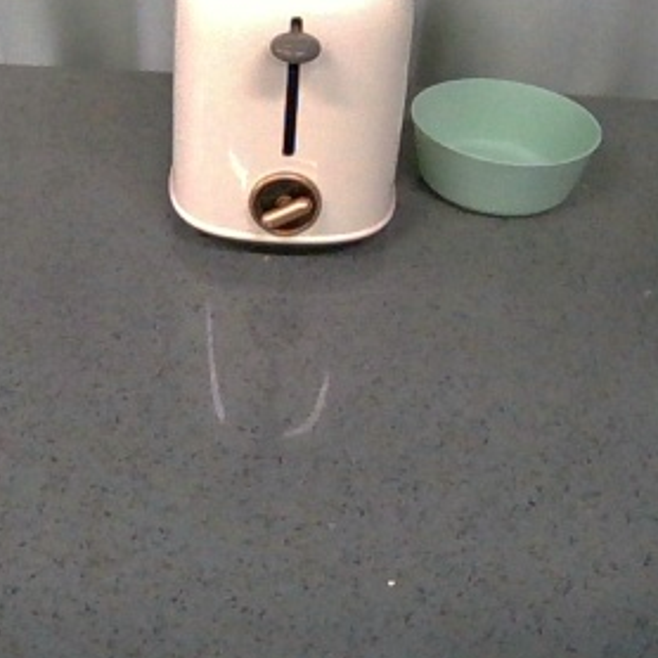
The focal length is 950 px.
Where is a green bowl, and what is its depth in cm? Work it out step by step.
Location: (500, 164)
Opposite edges: (417, 146), (595, 146)
Size in the image = 595 - 417 = 178 px
Actual size ≈ 11.3 cm
Distance from the camera = focal length × actual size / size in the image = 950 × 11.3 / 178 = 60.3 cm
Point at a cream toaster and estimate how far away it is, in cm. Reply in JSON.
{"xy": [294, 39], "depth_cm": 46.0}
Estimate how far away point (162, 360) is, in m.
0.475
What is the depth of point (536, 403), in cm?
45.3
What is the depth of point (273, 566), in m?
0.371
